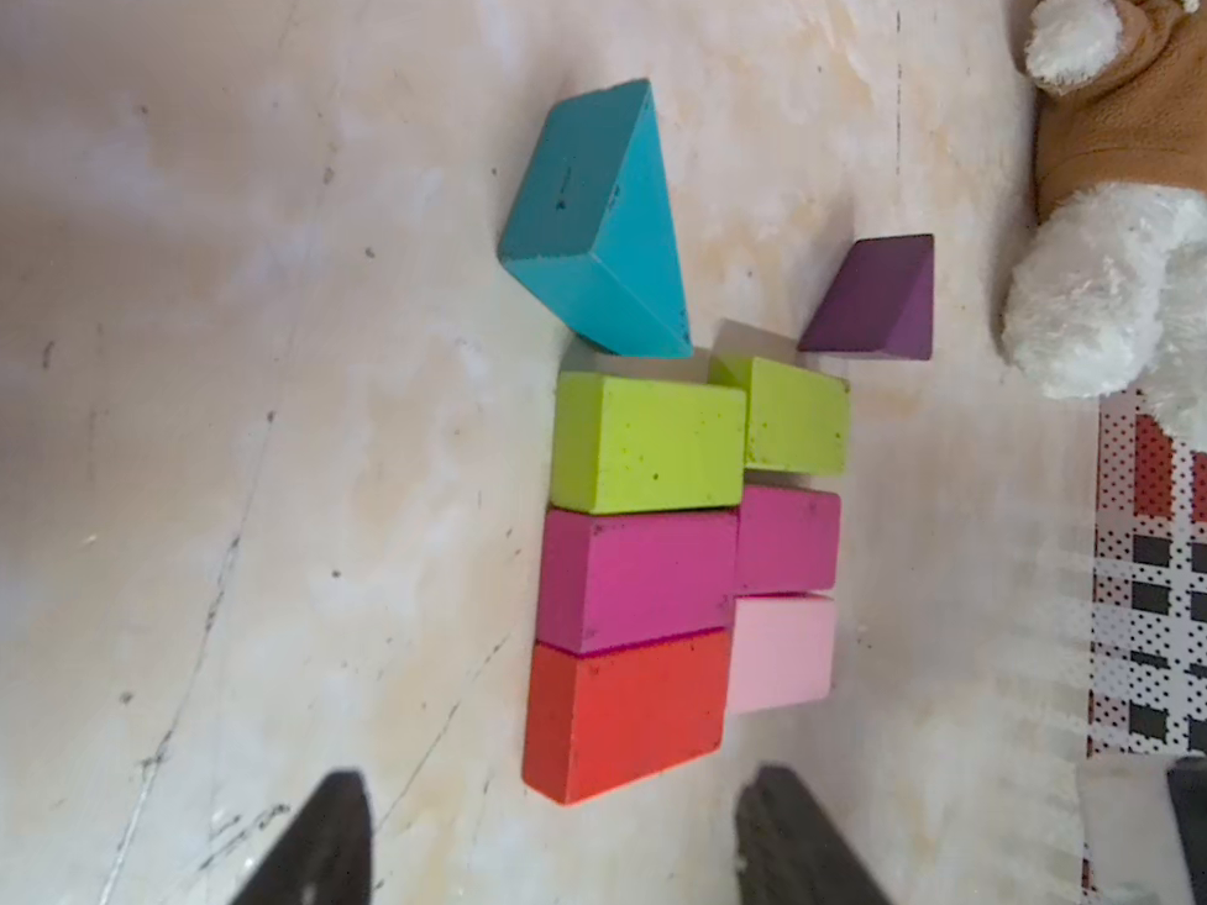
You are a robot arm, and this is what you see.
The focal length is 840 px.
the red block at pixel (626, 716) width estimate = 1.2 inches
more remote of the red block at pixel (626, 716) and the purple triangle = the purple triangle
